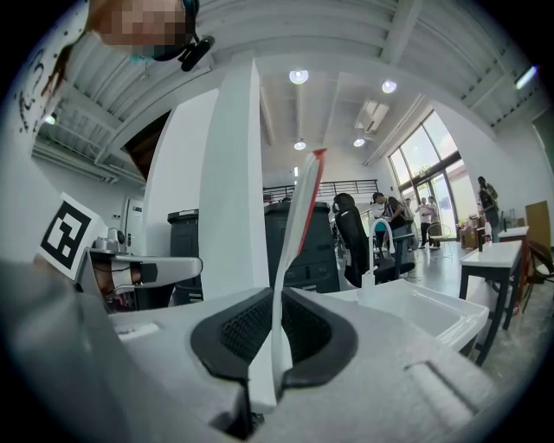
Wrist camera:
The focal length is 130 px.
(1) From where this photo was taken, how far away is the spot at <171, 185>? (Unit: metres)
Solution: ~0.991 m
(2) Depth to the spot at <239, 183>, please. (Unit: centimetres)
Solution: ~44.4 cm
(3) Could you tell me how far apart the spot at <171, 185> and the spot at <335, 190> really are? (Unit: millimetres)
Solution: ~5961 mm
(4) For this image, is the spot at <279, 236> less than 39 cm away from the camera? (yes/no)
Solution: no
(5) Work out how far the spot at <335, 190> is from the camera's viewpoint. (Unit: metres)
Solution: ~5.652 m
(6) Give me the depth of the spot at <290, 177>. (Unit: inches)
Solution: ~242.8 in
